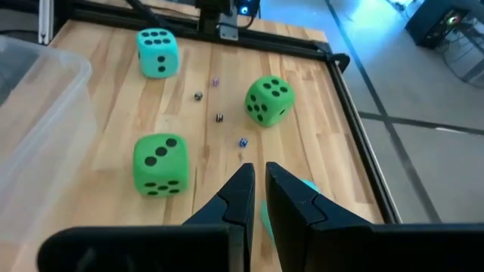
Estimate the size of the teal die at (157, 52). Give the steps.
Physical size ≈ 10.7 cm
Edge pixels: (155, 28), (161, 78)
Size in the image = √((161 - 155)² + (78 - 28)²) = 50 px
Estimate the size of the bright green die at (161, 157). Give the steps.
Physical size ≈ 9.8 cm
Edge pixels: (161, 134), (161, 196)
Size in the image = 196 - 134 = 62 px
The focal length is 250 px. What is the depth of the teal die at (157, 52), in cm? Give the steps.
Distance = focal length · physical size / size in the image = 250 · 10.7 / 50 = 53.5 cm
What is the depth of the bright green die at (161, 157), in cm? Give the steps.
Distance = focal length · physical size / size in the image = 250 · 9.8 / 62 = 39.5 cm
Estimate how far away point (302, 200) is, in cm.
7.0
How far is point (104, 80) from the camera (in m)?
0.53
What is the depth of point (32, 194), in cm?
32.2
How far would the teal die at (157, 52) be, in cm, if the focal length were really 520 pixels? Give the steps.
Distance = focal length · physical size / size in the image = 520 · 10.7 / 50 = 111.3 cm
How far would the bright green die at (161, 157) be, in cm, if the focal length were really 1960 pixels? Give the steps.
Distance = focal length · physical size / size in the image = 1960 · 9.8 / 62 = 309.8 cm
